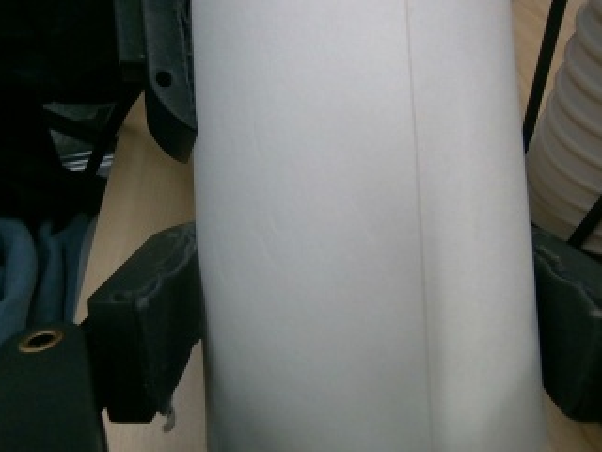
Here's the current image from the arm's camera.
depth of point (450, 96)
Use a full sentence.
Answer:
From the lens, point (450, 96) is about 7.0 centimeters away.
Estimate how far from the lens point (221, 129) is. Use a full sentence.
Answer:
In this image, the depth of point (221, 129) is roughly 7.7 centimeters.
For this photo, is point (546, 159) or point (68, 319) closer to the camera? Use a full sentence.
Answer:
Between point (546, 159) and point (68, 319), the one closer to the camera is point (546, 159).
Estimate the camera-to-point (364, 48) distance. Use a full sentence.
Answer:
From the viewpoint of this photo, point (364, 48) is 6.9 centimeters away.
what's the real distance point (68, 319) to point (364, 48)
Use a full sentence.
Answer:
The distance separating point (68, 319) and point (364, 48) is roughly 26.5 centimeters.
